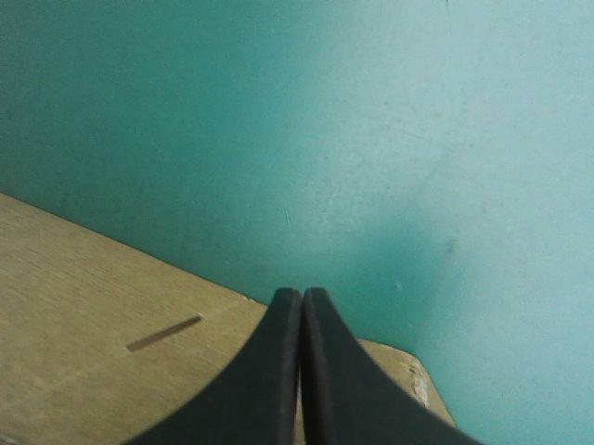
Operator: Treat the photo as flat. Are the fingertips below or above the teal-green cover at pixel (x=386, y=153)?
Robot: Below.
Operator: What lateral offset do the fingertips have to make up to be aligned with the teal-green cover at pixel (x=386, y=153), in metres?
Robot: Right by 0.052 m.
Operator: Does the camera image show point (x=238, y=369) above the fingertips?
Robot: No.
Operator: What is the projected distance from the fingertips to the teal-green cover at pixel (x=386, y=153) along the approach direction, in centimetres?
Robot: 16.1 cm.
